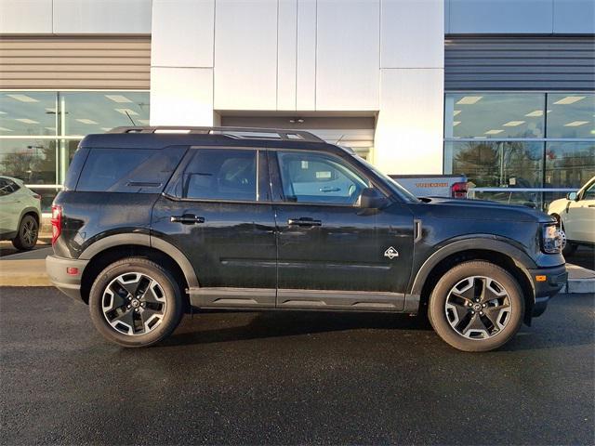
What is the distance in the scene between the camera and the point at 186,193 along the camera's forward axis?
3992 millimetres

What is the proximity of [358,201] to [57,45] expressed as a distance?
11652 mm

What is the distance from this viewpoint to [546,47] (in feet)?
38.8

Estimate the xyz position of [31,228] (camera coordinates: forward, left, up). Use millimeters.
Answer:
(9227, 5656, -109)

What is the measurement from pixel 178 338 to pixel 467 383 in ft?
8.70

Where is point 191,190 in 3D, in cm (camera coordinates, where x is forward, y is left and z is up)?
(400, 97, 30)

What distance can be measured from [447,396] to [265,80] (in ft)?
30.0

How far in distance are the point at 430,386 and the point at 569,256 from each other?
7592 millimetres

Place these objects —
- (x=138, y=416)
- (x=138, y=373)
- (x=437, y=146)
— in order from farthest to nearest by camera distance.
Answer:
(x=437, y=146) → (x=138, y=373) → (x=138, y=416)

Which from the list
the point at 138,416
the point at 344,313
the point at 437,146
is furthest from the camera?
the point at 437,146

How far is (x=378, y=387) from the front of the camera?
3268 mm

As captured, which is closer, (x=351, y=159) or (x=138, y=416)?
(x=138, y=416)

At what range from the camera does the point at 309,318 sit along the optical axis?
4961mm

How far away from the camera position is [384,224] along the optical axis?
3844mm

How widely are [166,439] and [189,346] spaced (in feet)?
4.89

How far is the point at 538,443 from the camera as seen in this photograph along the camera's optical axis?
2.58m

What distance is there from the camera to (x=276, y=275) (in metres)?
3.90

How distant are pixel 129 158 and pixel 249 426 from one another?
8.69ft

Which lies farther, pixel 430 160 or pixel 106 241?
pixel 430 160

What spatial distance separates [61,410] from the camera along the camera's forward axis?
2.93 meters

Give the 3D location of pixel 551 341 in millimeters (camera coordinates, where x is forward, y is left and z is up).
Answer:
(4242, -2482, -1157)

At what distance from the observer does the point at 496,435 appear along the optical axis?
2670 mm

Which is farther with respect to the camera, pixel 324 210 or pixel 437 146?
pixel 437 146
